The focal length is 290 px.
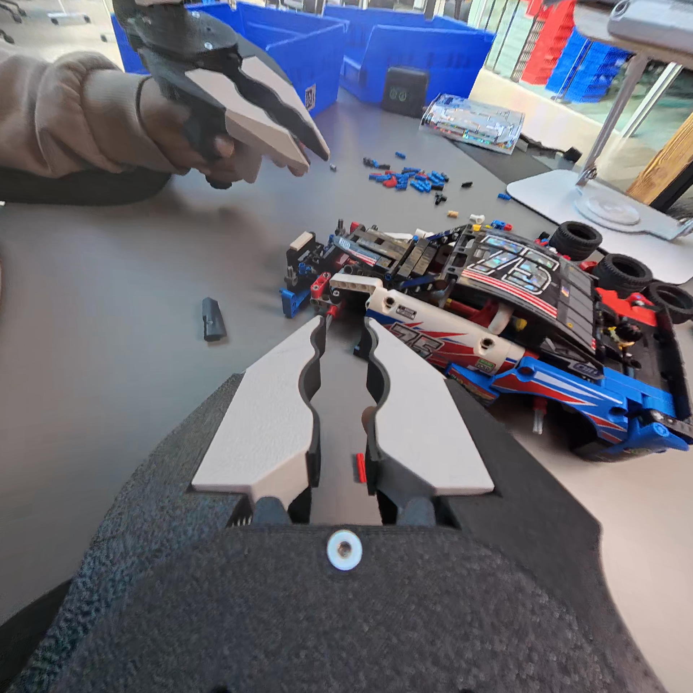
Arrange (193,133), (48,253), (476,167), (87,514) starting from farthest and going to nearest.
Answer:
(476,167) > (48,253) > (193,133) > (87,514)

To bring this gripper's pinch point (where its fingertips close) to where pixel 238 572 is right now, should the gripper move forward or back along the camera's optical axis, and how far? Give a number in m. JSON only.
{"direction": "back", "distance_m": 0.106}

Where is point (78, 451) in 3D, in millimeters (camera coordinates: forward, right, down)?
(160, -147, 58)

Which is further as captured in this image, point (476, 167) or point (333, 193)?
point (476, 167)

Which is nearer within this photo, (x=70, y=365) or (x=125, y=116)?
(x=70, y=365)

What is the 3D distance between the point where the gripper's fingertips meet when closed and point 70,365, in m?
0.185

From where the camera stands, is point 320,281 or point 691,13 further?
point 691,13

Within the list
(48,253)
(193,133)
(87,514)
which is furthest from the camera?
(48,253)

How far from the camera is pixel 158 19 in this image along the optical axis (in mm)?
211

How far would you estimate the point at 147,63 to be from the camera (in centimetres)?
20.2

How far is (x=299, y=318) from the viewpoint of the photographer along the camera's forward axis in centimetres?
23.1

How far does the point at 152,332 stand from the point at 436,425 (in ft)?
0.698

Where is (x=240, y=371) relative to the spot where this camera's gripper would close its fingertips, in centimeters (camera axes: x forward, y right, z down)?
(4.5, -7.2, 3.1)

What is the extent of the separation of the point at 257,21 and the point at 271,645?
799 millimetres

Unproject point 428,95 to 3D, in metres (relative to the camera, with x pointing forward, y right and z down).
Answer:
(0.606, 0.171, -0.524)

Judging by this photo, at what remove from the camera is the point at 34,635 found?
4.15 inches

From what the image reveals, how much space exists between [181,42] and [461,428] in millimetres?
309

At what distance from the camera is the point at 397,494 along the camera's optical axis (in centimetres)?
7.2

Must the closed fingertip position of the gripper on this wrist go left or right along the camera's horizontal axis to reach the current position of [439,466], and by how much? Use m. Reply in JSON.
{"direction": "right", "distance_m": 0.021}

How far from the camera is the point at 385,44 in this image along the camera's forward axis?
50.2 cm

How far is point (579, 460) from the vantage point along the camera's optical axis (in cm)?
18.2

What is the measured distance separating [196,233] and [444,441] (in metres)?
0.301

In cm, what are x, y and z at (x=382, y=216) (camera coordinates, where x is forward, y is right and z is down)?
(33.2, 4.1, -14.9)

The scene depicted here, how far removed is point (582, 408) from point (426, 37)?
0.686 meters

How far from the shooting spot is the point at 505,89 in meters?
3.691

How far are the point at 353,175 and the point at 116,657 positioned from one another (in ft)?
1.442

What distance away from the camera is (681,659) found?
0.130 m
